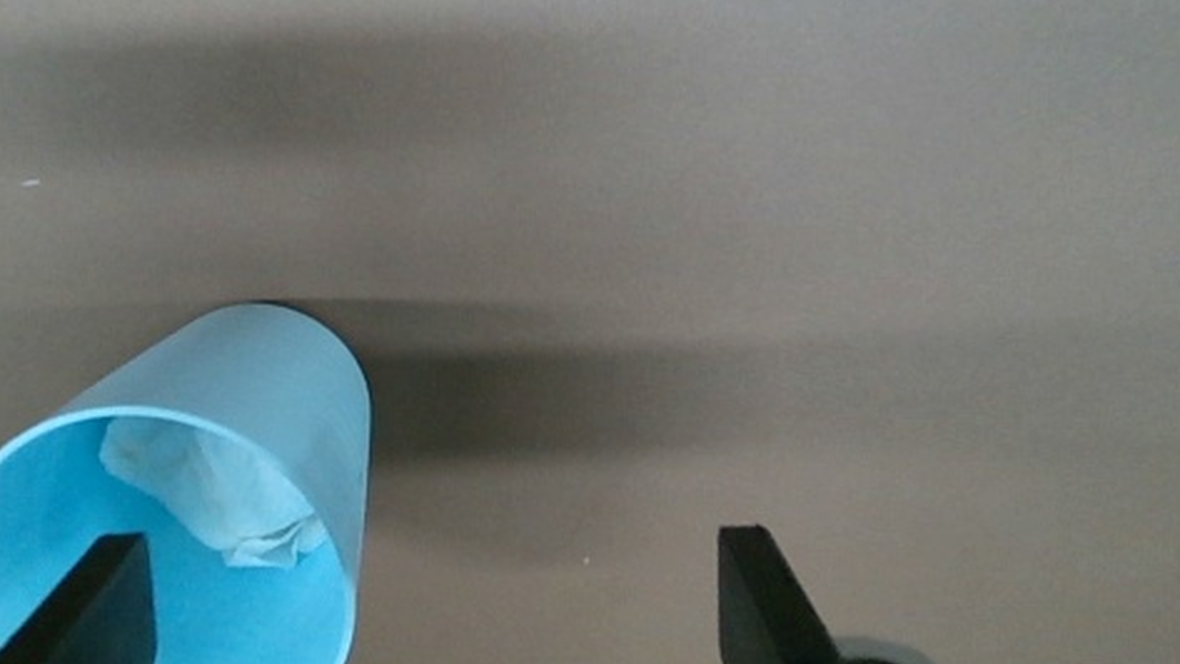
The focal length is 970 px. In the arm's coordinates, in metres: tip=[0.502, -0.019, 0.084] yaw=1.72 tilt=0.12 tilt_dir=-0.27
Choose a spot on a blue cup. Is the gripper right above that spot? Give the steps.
Blue cup: at (255, 637)
Spot straight below the gripper: (475, 339)
Gap right in the image ≈ -0.045 m
Gap up in the image ≈ -0.049 m
Image right, in the arm's axes = (cos(yaw), sin(yaw)) = (cos(1.72), sin(1.72)) = (-0.149, 0.989)
Image up, in the arm's axes = (-sin(yaw), cos(yaw)) = (-0.989, -0.149)
Move = gap right * image right + gap up * image up = -0.045 * (-0.149, 0.989) + (-0.049) * (-0.989, -0.149) = (0.055, -0.037) m
New position = tip + move = (0.502, -0.019) + (0.055, -0.037) = (0.557, -0.056) m
Distance to move = sqrt(0.055^2 + (-0.037)^2) = 0.066 m
Lined up (within 0.02 m)? 0.066 >= 0.02, so no
